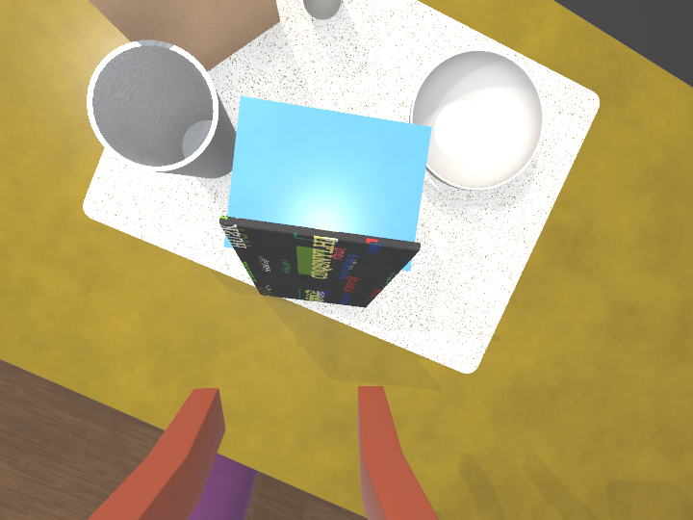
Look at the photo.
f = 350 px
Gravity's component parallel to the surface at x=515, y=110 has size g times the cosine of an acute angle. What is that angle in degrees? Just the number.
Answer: 51
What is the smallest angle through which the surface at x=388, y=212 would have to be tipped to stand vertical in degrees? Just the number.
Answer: 90
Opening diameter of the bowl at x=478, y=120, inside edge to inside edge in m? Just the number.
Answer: 0.11
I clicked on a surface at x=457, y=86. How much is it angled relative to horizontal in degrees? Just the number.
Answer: 29
